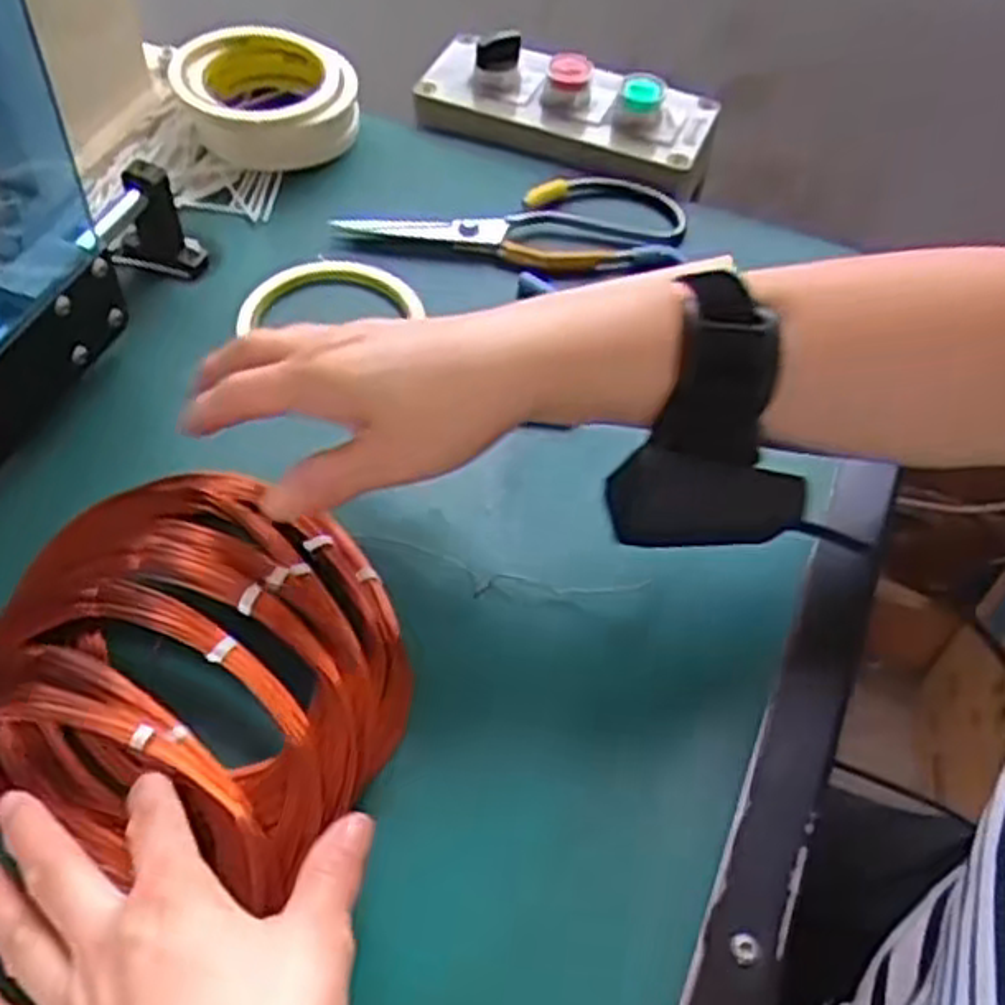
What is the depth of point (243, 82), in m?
0.58
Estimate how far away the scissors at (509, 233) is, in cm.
57.1
